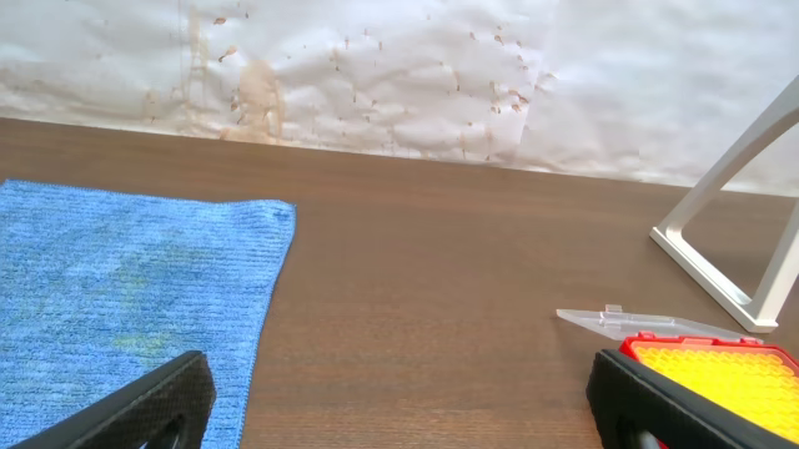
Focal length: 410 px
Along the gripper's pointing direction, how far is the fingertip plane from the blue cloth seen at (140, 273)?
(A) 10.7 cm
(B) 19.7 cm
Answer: (B)
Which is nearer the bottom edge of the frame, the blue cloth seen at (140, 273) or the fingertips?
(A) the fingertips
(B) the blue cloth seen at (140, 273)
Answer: (A)
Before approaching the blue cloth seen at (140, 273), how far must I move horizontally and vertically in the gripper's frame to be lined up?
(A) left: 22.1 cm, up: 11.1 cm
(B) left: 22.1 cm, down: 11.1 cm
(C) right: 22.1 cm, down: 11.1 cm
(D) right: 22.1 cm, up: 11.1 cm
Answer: (B)
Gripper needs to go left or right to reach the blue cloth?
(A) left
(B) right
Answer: (A)
